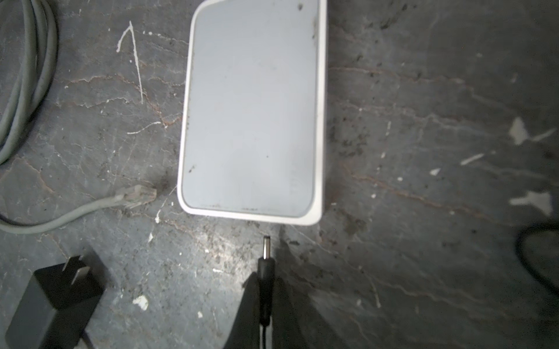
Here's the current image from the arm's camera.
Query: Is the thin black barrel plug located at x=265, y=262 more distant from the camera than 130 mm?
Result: No.
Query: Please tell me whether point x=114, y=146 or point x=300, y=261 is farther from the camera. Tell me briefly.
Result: Point x=114, y=146.
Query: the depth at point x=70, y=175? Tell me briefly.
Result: About 164 mm.
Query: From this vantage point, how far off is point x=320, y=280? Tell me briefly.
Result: Maybe 92 mm.
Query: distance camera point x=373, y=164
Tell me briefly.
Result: Somewhere near 89 mm.
